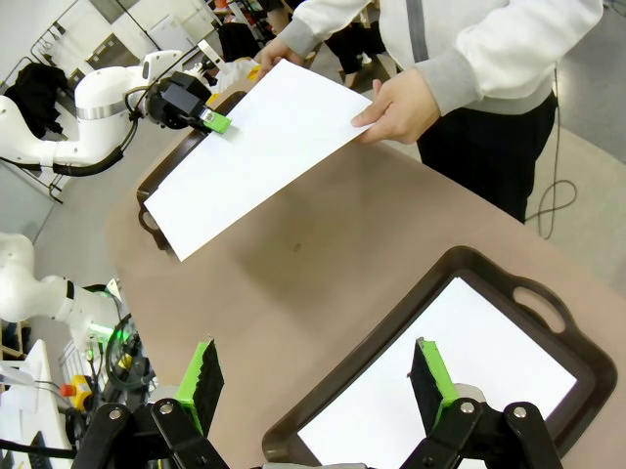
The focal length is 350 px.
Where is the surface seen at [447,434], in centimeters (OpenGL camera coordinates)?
(3.8, -5.4, -8.6)

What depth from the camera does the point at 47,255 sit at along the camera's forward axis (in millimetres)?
3162

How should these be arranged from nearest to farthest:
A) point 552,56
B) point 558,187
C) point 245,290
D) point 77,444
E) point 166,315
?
point 552,56
point 245,290
point 166,315
point 77,444
point 558,187

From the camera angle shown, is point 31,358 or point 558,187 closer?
point 31,358

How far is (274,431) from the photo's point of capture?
0.425 meters

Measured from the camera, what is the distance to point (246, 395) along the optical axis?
19.58 inches

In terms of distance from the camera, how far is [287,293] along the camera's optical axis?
0.547m

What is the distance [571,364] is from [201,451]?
426 mm

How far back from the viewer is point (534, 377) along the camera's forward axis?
0.341 m

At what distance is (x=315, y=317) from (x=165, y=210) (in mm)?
267

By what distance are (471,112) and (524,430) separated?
25.00 inches

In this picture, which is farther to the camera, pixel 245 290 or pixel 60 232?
pixel 60 232

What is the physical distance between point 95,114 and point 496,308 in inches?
26.74

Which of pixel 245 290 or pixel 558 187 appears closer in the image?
pixel 245 290

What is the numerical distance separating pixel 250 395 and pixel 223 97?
0.798 m

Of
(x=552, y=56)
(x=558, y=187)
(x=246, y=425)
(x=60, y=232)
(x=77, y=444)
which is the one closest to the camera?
(x=552, y=56)

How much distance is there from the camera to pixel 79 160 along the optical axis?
540 millimetres

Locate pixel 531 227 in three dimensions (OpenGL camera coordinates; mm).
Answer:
(883, 76, -1249)

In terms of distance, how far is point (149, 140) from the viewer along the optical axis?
10.113 feet

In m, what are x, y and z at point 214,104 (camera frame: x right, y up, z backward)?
(-0.289, 0.408, -0.929)

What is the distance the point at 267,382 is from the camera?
0.493 m

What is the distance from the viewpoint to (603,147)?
1.208 meters

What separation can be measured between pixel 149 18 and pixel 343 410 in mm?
4585
